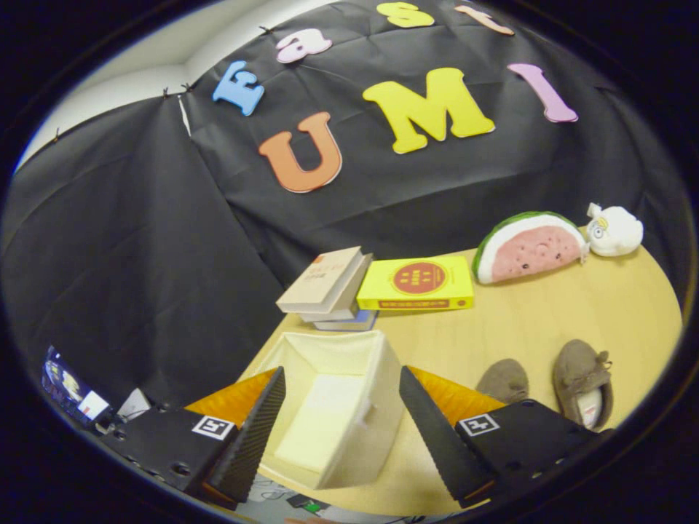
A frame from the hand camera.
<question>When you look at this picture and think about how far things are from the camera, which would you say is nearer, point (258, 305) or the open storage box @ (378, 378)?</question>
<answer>the open storage box @ (378, 378)</answer>
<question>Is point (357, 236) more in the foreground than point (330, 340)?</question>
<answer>nope</answer>
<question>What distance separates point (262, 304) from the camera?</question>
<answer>about 105.1 cm</answer>
